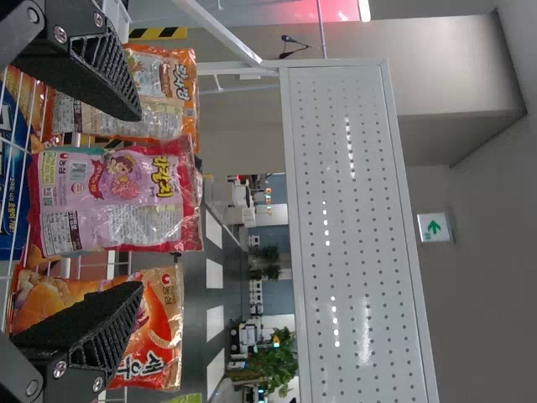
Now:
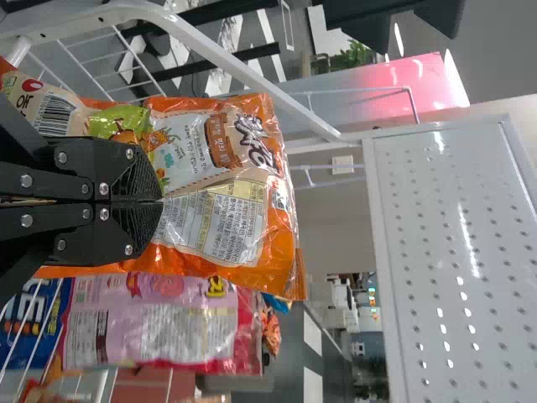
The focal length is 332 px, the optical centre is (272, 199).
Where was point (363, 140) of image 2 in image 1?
[280, 69]
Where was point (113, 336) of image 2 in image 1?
[85, 229]
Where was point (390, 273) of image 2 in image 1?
[295, 176]
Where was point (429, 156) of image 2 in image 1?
[328, 88]
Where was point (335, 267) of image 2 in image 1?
[238, 169]
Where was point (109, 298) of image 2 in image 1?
[76, 201]
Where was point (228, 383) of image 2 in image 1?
hidden
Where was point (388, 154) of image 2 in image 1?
[299, 83]
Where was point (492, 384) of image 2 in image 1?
[350, 242]
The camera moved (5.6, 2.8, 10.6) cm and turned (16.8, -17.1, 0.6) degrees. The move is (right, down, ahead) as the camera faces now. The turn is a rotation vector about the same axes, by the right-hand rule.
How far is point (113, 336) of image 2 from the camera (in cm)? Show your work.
In image 1: (85, 229)
Lens distortion: small
With the camera's turn undone = (85, 229) rotated by (-16.8, 17.1, -0.6) degrees = (193, 325)
Disparity in x = 193 - 113 = 80 px
Pixels from centre = 193 - 272 = -79 px
Depth = (focal length * move right - pixels from centre * move ahead) / disparity = (332 * 5.6 - (-79) * 10.6) / 80 = (1859.2 - (-837.4)) / 80 = 2696.6 / 80 = 33.7 cm
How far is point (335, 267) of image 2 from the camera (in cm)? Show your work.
In image 1: (238, 169)
Lens distortion: small
With the camera's turn undone = (238, 169) rotated by (-16.8, 17.1, -0.6) degrees = (339, 268)
Disparity in x = 339 - 335 = 4 px, too small to triangulate
Depth ~ 226.4 cm
